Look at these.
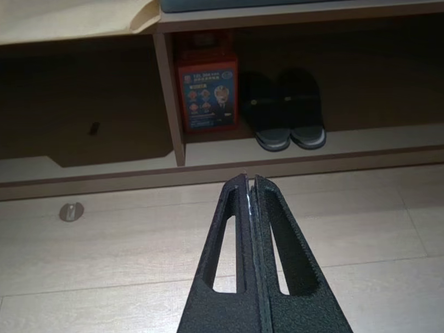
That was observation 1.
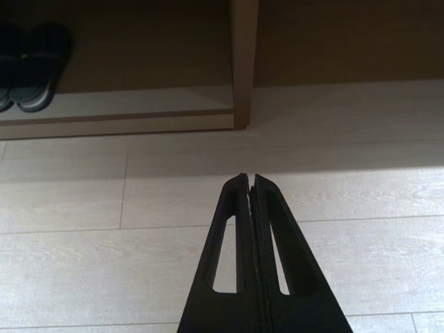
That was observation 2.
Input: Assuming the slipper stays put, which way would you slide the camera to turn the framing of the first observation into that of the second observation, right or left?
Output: right
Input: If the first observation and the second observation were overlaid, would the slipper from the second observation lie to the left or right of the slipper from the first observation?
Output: left
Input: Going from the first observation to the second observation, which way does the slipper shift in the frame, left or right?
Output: left
